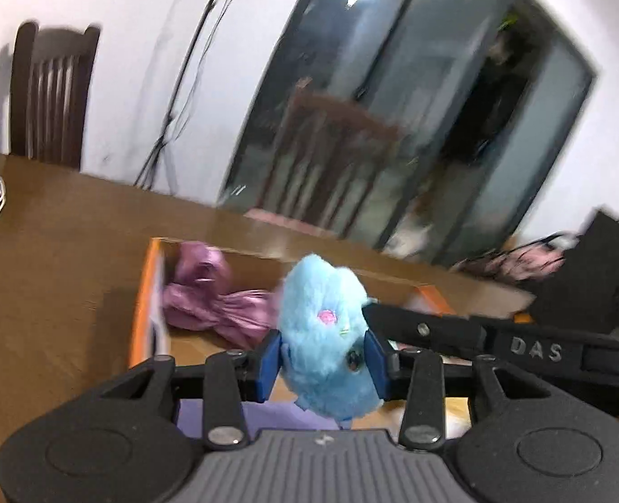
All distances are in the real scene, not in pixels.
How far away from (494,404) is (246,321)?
10.02 inches

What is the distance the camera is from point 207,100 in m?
1.57

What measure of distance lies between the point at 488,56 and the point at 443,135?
0.72 m

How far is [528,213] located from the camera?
2.36 meters

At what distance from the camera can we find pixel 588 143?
2031 mm

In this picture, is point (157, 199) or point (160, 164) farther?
point (160, 164)

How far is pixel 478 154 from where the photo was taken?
2206 mm

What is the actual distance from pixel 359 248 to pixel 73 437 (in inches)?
23.20

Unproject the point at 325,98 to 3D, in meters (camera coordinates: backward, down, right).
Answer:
(-1.061, -0.517, 0.051)

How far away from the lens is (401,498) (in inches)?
1.68

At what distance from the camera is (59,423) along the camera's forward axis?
0.172ft

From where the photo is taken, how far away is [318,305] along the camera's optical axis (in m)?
0.15

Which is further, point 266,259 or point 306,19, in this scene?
point 306,19

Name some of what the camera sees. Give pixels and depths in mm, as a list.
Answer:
- brown wooden table [57,225]: 332 mm
- purple satin cloth [205,288]: 281 mm
- open cardboard box [144,297]: 221 mm
- fluffy blue plush toy [323,315]: 147 mm

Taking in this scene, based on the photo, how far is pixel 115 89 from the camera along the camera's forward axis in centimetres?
109.1

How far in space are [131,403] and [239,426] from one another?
0.03 m

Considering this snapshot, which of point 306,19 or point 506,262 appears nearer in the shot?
point 306,19

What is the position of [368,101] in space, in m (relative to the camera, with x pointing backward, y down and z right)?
(-1.794, -0.868, 0.333)
